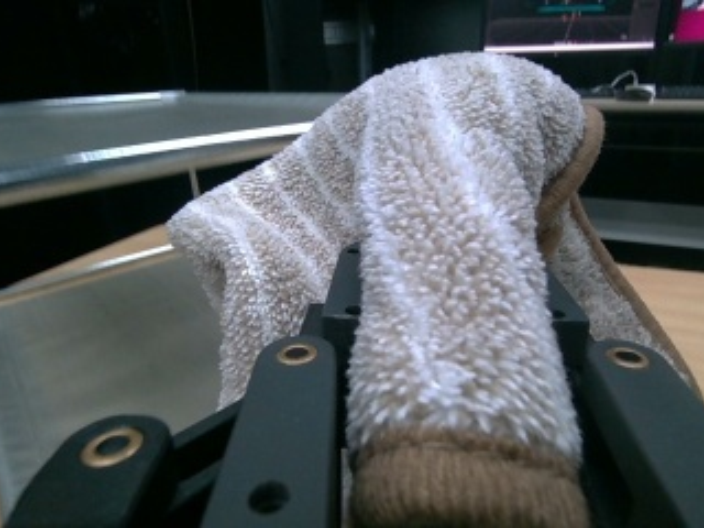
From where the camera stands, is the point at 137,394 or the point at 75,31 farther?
the point at 75,31

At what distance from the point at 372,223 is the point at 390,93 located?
0.038m

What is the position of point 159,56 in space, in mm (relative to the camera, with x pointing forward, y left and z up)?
(1465, 565, 616)

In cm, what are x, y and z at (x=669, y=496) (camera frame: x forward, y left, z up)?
(4.6, -3.3, -2.4)

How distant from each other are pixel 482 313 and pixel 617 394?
0.069 ft

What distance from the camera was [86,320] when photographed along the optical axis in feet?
1.631

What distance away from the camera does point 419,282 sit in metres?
0.075

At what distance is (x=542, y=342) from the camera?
6.7 cm

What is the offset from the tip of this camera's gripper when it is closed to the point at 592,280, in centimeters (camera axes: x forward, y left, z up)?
(2.7, -5.4, 0.2)

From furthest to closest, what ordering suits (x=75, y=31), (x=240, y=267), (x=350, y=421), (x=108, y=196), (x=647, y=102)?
(x=108, y=196), (x=75, y=31), (x=647, y=102), (x=240, y=267), (x=350, y=421)

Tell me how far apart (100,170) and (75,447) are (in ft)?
0.368

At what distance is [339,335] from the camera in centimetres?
8.2

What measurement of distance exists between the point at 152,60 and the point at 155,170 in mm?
1511

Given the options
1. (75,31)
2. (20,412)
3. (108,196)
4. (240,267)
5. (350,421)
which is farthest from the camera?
(108,196)

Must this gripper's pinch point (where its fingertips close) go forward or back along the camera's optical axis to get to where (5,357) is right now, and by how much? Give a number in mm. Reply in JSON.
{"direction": "forward", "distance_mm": 331}

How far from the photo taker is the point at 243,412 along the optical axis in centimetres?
6.3

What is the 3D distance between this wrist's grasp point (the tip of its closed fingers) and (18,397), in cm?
39.6

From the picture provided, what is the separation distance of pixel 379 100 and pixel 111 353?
0.405m

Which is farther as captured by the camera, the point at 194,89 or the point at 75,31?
the point at 194,89

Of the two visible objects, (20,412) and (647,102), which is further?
(647,102)

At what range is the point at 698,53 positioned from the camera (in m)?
1.409

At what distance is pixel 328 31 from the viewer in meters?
1.927

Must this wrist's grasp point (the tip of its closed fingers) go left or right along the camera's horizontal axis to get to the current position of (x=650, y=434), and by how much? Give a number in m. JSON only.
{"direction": "right", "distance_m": 0.017}

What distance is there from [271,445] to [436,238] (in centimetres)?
4.0

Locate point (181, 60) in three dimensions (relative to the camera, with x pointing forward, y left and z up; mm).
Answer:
(1487, 510, 614)

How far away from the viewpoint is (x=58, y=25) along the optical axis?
50.69 inches

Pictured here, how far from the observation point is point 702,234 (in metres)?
1.481
